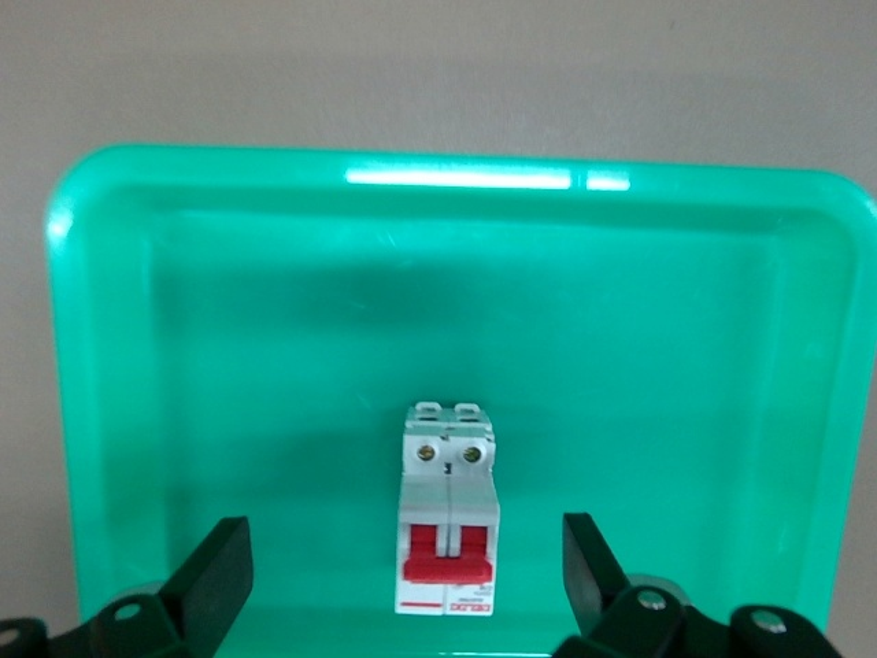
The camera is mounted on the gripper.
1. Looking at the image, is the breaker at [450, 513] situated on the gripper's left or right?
right
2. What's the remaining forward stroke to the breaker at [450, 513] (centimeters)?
approx. 2.2 centimeters
